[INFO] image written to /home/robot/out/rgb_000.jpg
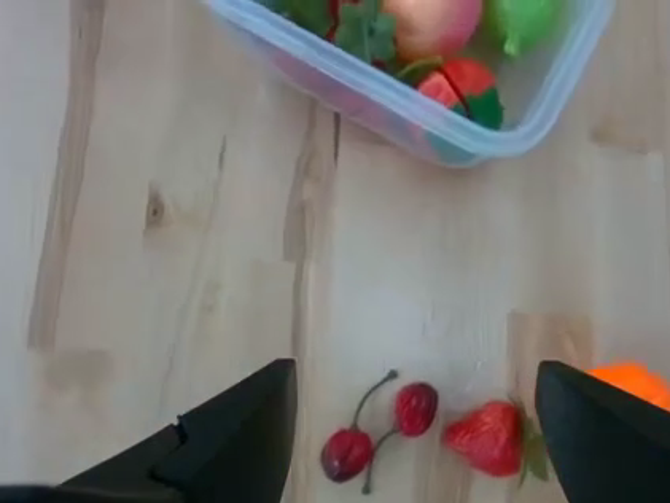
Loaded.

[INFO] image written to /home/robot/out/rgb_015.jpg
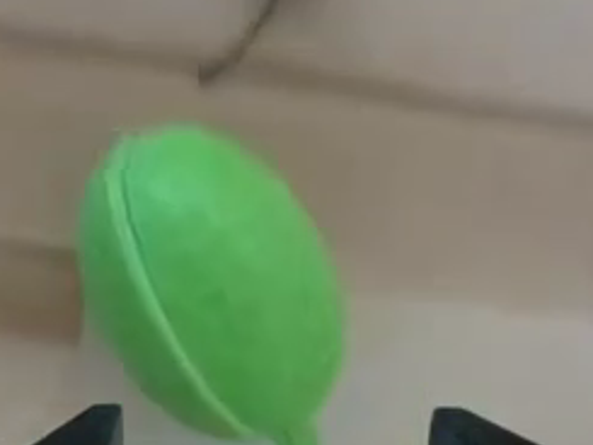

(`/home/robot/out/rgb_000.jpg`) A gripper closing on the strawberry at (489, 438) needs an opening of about 4 cm.
